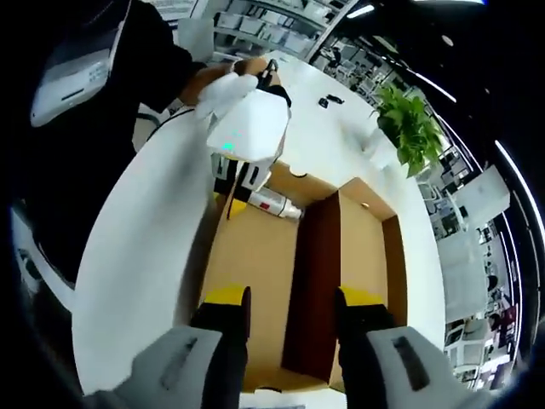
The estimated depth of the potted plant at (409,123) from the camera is 45.5 cm.
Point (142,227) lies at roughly 20.4 cm from the camera.
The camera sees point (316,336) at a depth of 19.1 cm.
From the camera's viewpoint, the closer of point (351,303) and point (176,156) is point (351,303).
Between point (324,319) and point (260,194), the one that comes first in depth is point (324,319).
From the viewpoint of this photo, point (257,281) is 25.0 cm away.
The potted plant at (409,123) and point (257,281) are 64.4 cm apart.
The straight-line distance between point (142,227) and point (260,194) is 19.9 cm.
